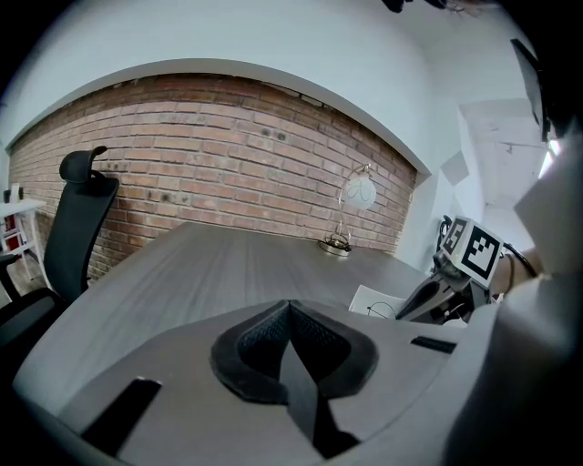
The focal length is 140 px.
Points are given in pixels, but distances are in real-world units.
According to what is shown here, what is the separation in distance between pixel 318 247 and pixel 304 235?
0.104m

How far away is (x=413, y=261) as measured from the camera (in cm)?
79.5

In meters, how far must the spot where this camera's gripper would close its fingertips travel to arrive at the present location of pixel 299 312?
0.019

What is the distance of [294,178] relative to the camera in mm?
597

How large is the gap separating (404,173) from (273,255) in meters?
1.062

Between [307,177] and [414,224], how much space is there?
0.898 metres

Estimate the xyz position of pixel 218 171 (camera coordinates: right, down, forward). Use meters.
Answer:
(-0.289, -0.264, 0.506)

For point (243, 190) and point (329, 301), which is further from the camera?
point (243, 190)

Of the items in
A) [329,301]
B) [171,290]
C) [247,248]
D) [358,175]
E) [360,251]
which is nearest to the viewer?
[171,290]

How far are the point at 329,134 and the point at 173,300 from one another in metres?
0.810

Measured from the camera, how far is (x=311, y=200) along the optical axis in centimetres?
64.9

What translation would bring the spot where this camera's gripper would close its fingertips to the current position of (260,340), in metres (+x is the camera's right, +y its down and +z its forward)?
(-0.024, 0.010, -0.041)

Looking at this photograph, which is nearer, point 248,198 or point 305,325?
point 305,325

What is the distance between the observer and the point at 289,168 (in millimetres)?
577

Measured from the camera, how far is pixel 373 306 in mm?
226

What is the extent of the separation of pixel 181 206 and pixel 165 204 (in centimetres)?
8.2

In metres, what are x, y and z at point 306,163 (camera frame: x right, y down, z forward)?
(0.085, -0.331, 0.588)

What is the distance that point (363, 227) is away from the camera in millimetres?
782

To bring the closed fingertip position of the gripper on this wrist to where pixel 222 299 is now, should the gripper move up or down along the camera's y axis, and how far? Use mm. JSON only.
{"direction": "down", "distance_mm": 53}

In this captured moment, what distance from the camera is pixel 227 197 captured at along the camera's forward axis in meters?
0.549

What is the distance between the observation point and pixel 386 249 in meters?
0.907

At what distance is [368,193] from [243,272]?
19.37 inches

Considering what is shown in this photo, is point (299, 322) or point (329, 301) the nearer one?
point (299, 322)

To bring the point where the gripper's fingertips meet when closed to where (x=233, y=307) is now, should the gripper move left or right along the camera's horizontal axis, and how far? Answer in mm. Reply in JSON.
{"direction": "left", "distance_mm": 93}

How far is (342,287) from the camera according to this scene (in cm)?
32.6

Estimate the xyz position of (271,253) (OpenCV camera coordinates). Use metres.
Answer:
(-0.051, 0.059, 0.436)

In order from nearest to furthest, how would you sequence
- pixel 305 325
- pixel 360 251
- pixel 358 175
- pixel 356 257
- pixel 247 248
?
pixel 305 325, pixel 247 248, pixel 358 175, pixel 356 257, pixel 360 251
